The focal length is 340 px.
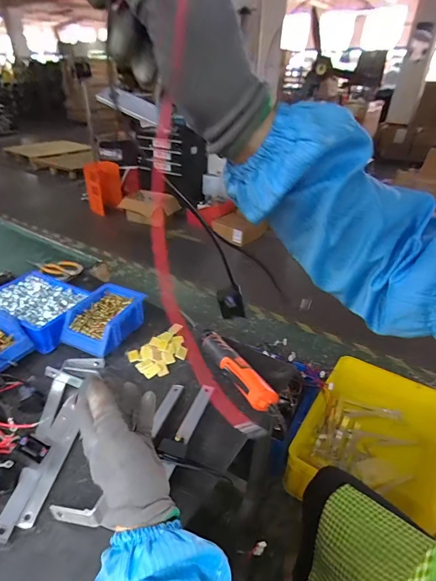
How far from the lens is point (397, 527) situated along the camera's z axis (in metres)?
0.561

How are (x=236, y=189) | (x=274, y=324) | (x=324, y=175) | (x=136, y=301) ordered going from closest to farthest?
1. (x=324, y=175)
2. (x=236, y=189)
3. (x=136, y=301)
4. (x=274, y=324)

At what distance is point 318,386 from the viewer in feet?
4.405

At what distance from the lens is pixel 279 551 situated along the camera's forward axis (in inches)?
39.77

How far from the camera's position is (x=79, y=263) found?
95.8 cm

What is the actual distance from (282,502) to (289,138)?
1202mm

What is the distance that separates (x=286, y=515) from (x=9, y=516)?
969mm

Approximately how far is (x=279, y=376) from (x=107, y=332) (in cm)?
32.9

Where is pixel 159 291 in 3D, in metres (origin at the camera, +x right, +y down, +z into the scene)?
(-0.415, 0.013, 2.399)

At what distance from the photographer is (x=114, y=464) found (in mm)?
292

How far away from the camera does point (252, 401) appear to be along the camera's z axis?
1.769ft

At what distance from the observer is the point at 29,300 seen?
716 millimetres

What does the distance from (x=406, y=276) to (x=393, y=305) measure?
27mm

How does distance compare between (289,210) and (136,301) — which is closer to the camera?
(289,210)

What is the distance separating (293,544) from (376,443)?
0.519 m

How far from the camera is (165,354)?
2.158ft

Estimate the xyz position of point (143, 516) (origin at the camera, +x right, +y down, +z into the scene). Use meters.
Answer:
(-0.064, 0.194, 0.280)

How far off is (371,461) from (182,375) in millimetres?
1030

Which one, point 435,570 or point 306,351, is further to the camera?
point 306,351

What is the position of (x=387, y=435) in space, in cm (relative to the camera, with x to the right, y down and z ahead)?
(69.8, 60.4, 140.9)

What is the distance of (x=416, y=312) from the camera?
30.4 centimetres

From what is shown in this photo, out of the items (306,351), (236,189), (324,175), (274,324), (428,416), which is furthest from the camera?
(274,324)

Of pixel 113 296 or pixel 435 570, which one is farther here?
pixel 113 296
